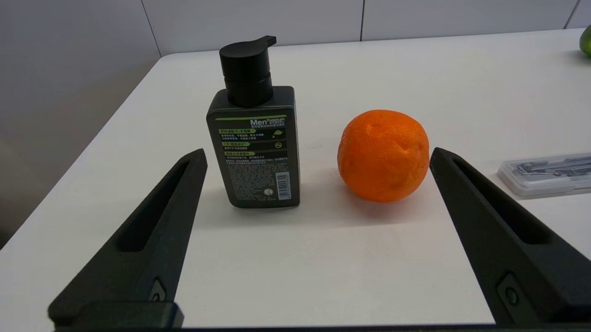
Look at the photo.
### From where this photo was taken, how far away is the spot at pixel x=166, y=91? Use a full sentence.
In camera coordinates, the spot at pixel x=166, y=91 has a depth of 46.1 centimeters.

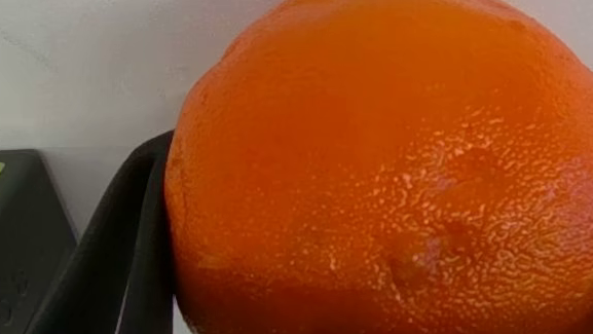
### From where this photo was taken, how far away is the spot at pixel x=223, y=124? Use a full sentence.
In camera coordinates, the spot at pixel x=223, y=124 has a depth of 8.8 centimeters.

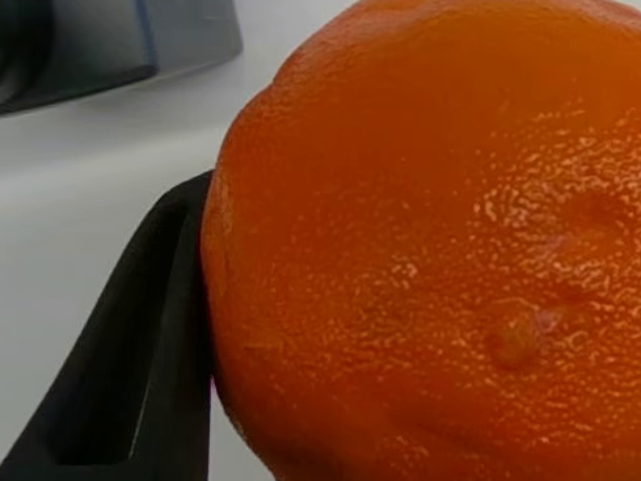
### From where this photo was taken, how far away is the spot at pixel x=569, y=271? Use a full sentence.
In camera coordinates, the spot at pixel x=569, y=271 has a depth of 7.7 centimeters.

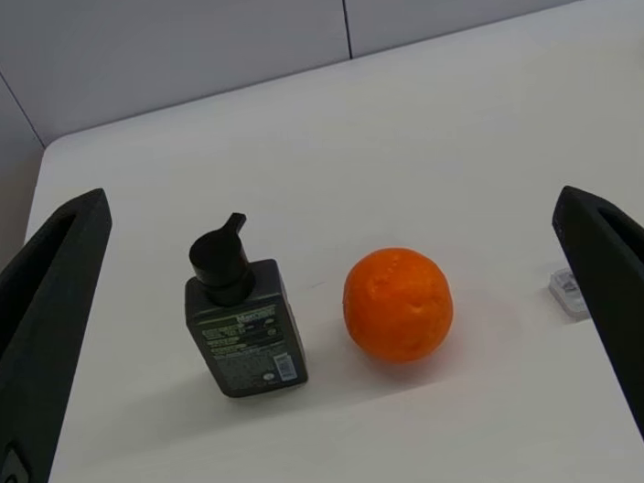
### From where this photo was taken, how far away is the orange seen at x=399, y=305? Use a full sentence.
In camera coordinates, the orange seen at x=399, y=305 has a depth of 38.5 centimeters.

